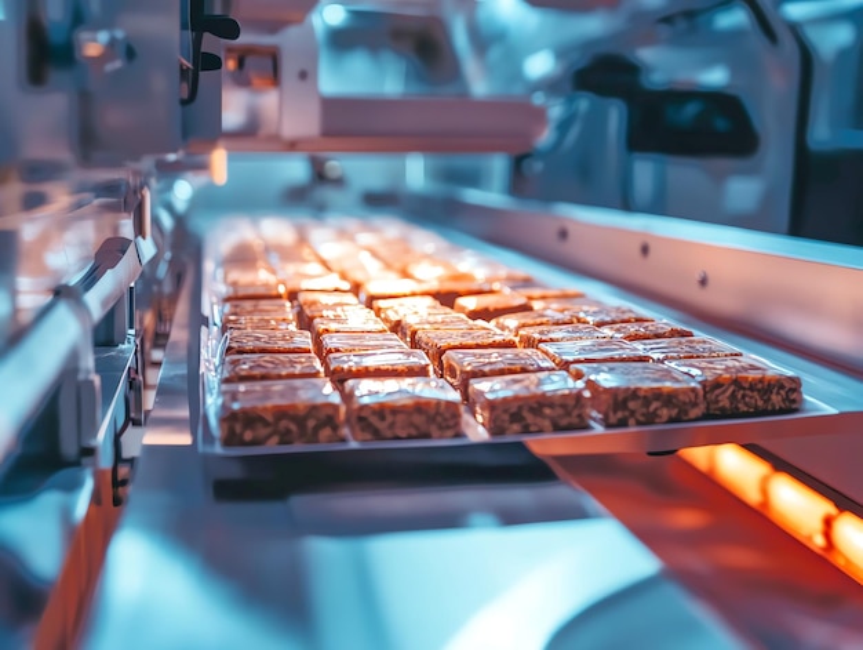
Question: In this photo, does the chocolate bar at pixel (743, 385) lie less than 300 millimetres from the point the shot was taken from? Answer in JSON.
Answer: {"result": false}

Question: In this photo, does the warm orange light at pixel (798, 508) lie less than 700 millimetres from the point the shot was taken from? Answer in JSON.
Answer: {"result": true}

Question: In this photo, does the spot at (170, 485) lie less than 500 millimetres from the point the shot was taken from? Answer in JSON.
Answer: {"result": true}

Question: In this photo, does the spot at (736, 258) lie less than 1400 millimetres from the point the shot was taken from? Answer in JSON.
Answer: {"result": true}

